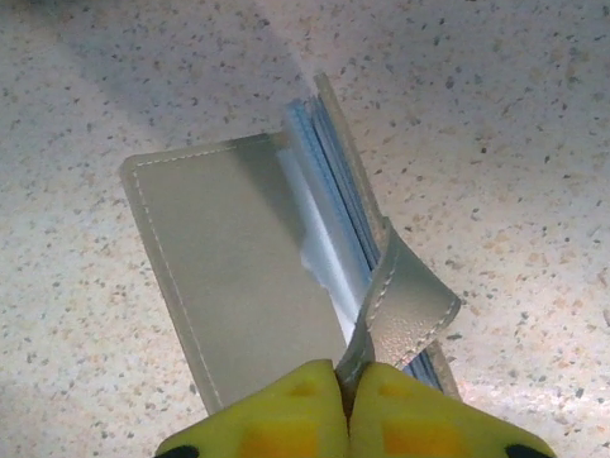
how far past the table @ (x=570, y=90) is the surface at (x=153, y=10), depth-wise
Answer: about 5.6 centimeters
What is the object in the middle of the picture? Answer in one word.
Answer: Wallet
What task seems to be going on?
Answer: The gripper is pinching the flap of a card holder, seemingly to open or close it.
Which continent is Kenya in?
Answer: Africa
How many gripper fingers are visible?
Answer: Two fingers
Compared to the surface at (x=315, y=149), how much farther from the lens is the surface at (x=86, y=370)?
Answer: about 11.0 centimeters
